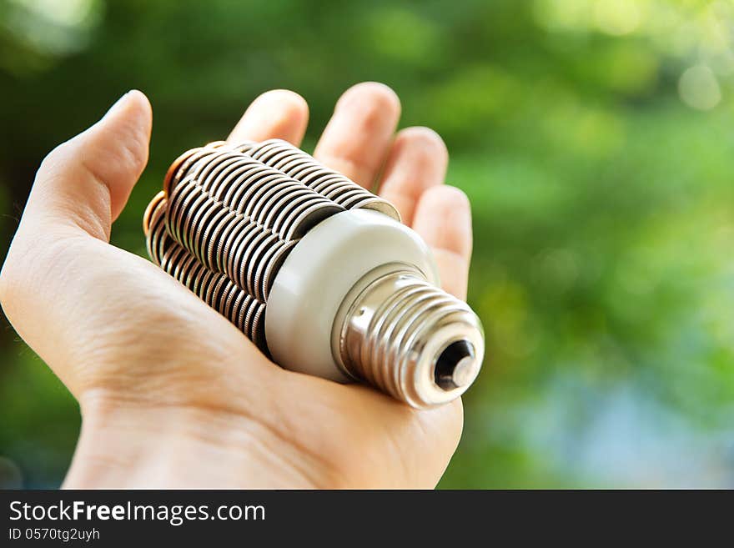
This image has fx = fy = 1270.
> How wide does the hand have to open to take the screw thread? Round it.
2 centimetres wide.
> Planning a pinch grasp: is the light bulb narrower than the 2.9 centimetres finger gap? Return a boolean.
false
